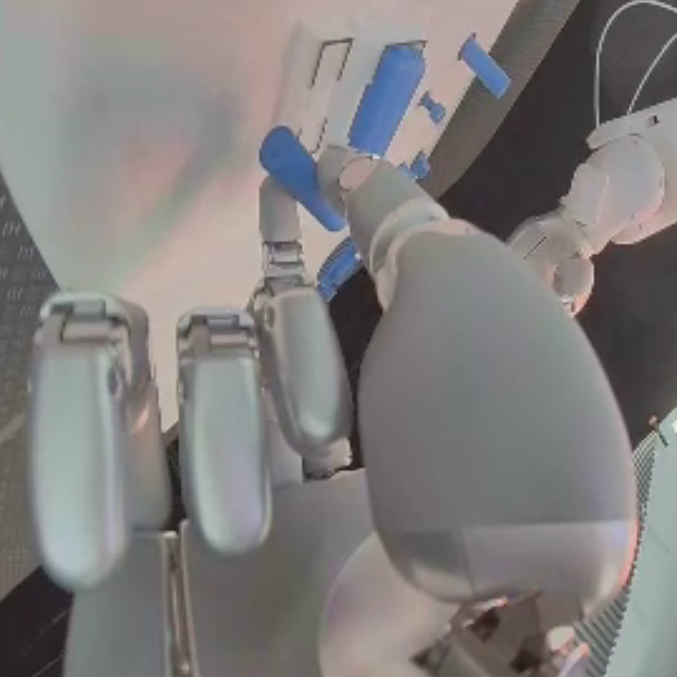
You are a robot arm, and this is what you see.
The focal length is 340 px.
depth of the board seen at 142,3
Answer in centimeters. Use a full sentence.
The camera is separated from the board seen at 142,3 by 6.3 centimetres.
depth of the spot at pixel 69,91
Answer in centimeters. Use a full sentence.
The camera is separated from the spot at pixel 69,91 by 6.5 centimetres.
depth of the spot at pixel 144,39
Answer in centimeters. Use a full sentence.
The camera is separated from the spot at pixel 144,39 by 7.1 centimetres.
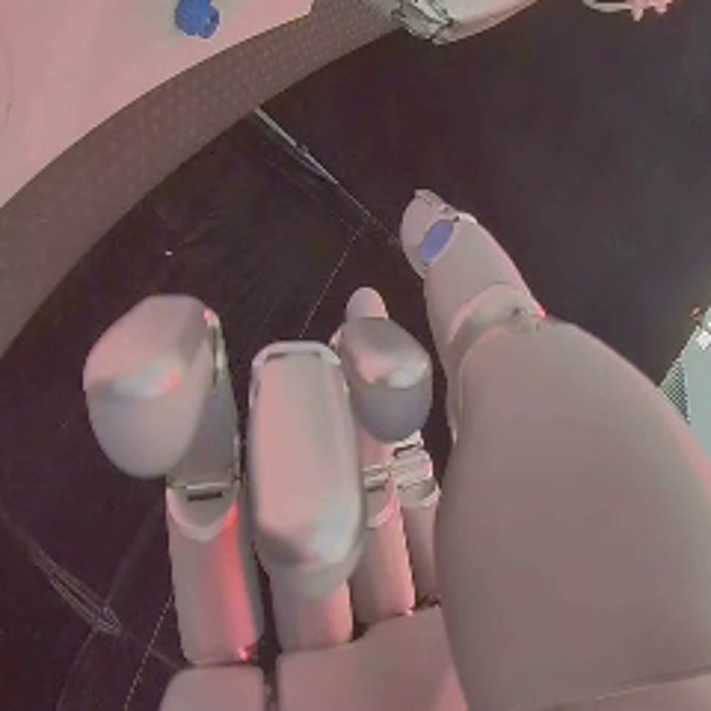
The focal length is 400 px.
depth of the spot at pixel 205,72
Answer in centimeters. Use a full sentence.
The camera is separated from the spot at pixel 205,72 by 26.3 centimetres.
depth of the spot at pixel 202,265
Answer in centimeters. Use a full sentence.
The camera is separated from the spot at pixel 202,265 by 78.3 centimetres.
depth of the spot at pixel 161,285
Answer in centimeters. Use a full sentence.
The camera is separated from the spot at pixel 161,285 by 72.7 centimetres.
